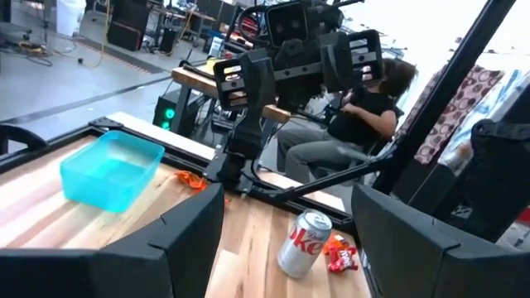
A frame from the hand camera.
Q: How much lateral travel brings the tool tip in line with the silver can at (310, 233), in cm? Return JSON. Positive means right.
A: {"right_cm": 6.4}
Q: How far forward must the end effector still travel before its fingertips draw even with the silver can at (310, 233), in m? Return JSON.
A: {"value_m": 0.294}
